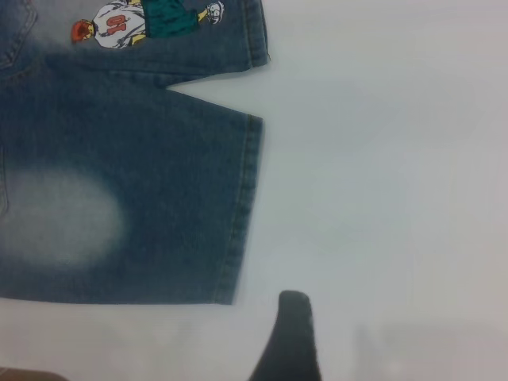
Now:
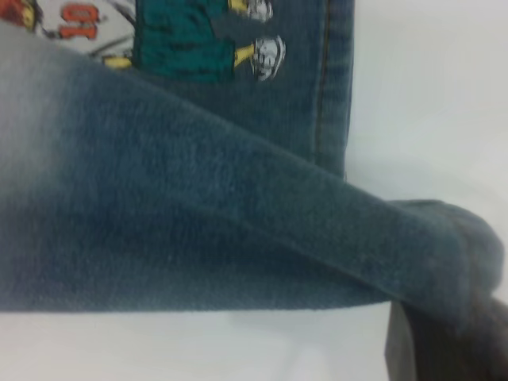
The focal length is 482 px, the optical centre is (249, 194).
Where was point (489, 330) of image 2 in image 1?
on the gripper
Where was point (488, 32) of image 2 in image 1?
out of view
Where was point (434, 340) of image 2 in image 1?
on the gripper
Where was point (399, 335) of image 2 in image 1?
on the gripper
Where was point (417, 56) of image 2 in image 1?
out of view
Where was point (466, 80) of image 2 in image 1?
out of view
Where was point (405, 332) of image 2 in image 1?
on the gripper
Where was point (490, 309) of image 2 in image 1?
on the gripper
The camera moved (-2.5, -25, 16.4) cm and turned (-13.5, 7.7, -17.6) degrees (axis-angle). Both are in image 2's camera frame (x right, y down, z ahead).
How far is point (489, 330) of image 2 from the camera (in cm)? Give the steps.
Match in image 1: it moves with the camera, so can't triangulate
Estimated depth ~ 11.1 cm
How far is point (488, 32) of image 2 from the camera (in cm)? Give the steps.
Match in image 1: out of view, so can't triangulate
Estimated depth ~ 29.8 cm
